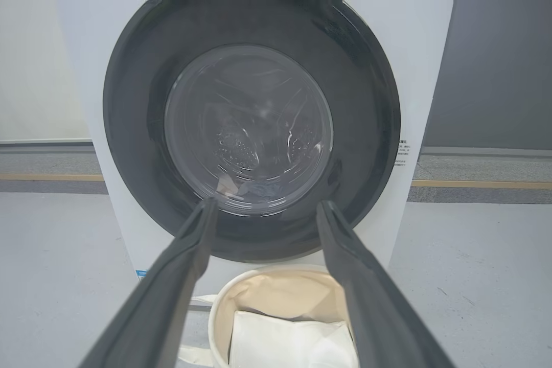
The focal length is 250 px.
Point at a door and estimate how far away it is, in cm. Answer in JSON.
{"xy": [368, 127], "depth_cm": 38.4}
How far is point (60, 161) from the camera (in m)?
1.327
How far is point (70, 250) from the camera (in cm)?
89.0
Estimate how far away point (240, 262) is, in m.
0.560
